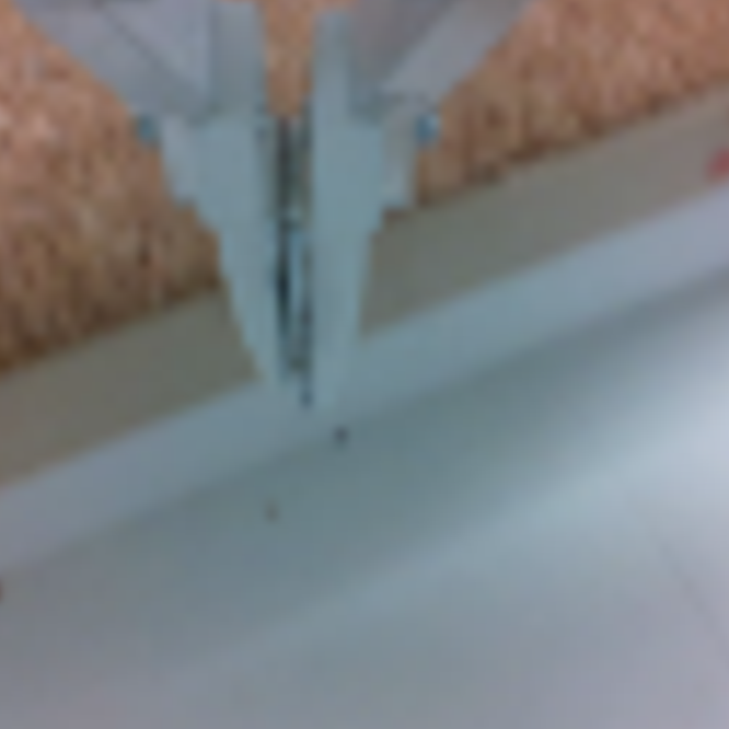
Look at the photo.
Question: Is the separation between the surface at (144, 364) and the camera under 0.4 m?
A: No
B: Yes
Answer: B: Yes

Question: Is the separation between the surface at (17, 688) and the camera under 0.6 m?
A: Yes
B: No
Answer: A: Yes

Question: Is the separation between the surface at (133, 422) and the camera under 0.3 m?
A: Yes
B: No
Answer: A: Yes

